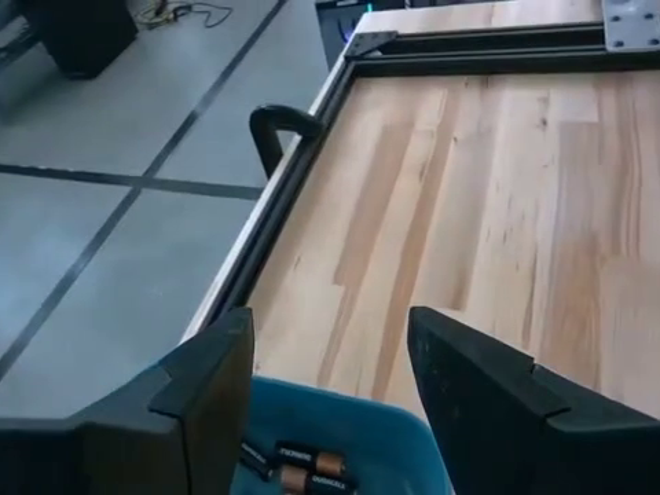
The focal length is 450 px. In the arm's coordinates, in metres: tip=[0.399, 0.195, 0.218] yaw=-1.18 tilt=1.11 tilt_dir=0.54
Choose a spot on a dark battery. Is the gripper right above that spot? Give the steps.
Dark battery: at (296, 454)
Going straight down, the gripper lands: below the picture
Gap right in the picture ~ -0.069 m
Gap up in the picture ~ 0.039 m
Picture right, in the arm's axes = (cos(yaw), sin(yaw)) = (cos(-1.18), sin(-1.18)) = (0.381, -0.925)
Picture up, in the arm's axes = (-sin(yaw), cos(yaw)) = (0.925, 0.381)
Move = gap right * picture right + gap up * picture up = -0.069 * (0.381, -0.925) + 0.039 * (0.925, 0.381) = (0.010, 0.079) m
Goal = tip + move = (0.399, 0.195) + (0.010, 0.079) = (0.409, 0.274) m
Distance to move = sqrt(0.010**2 + 0.079**2) = 0.080 m
Lined up (within 0.02 m)? 0.080 >= 0.02, so no
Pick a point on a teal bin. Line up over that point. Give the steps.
Teal bin: at (363, 428)
Going straight down, the gripper lands: below the picture
Gap right in the picture ~ -0.020 m
Gap up in the picture ~ 0.041 m
Picture right, in the arm's axes = (cos(yaw), sin(yaw)) = (cos(-1.18), sin(-1.18)) = (0.381, -0.925)
Picture up, in the arm's axes = (-sin(yaw), cos(yaw)) = (0.925, 0.381)
Move = gap right * picture right + gap up * picture up = -0.020 * (0.381, -0.925) + 0.041 * (0.925, 0.381) = (0.030, 0.034) m
Goal = tip + move = (0.399, 0.195) + (0.030, 0.034) = (0.429, 0.229) m
Distance to move = sqrt(0.030**2 + 0.034**2) = 0.045 m
Lined up to begin with (within 0.02 m)? 0.045 >= 0.02, so no
